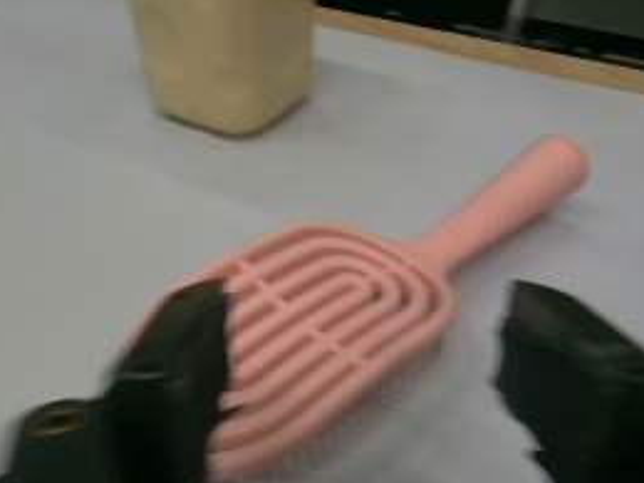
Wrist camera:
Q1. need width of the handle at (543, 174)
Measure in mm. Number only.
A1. 24

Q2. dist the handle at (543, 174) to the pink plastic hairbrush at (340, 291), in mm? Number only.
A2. 115

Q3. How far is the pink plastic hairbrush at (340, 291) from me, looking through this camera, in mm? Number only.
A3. 190

